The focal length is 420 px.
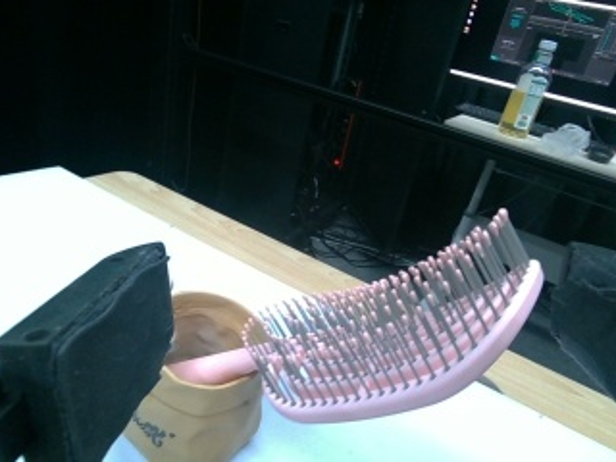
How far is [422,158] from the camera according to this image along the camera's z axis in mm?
1574

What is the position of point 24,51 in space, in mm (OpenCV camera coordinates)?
(-716, -455, 1084)

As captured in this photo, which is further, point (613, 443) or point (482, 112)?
point (482, 112)

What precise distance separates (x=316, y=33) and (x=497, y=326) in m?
1.465

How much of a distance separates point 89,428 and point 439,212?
1807 millimetres

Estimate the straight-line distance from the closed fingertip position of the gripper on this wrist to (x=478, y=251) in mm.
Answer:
44

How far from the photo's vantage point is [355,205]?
6.613 feet

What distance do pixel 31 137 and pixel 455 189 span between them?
1.480m

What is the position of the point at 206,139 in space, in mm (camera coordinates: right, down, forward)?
(-326, -297, 1374)

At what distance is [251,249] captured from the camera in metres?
0.499

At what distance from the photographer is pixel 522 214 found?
1581 millimetres

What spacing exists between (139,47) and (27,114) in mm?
382

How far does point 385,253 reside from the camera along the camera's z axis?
70.18 inches

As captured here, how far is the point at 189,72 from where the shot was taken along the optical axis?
134.6 centimetres

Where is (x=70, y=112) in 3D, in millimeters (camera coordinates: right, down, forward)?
(-686, -343, 1235)

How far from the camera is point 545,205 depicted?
5.023 ft

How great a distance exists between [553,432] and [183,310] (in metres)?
0.288

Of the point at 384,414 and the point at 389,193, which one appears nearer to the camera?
the point at 384,414

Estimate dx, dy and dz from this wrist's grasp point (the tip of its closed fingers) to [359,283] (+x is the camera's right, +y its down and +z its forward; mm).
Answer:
(45, 54, 367)

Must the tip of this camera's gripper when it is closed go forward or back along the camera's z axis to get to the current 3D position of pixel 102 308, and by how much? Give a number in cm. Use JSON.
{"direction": "back", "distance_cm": 4.6}

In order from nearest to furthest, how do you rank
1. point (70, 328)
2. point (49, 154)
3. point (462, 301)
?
point (70, 328)
point (462, 301)
point (49, 154)

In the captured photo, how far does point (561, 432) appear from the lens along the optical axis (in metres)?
0.311

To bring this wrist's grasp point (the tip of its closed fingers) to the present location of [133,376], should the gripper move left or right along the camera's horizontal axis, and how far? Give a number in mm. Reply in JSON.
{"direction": "left", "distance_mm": 44}

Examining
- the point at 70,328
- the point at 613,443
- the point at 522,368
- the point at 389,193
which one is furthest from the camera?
the point at 389,193

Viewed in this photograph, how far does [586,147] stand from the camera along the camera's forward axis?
101.8 cm

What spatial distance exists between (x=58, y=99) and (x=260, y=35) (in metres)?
0.619

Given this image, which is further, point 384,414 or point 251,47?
point 251,47
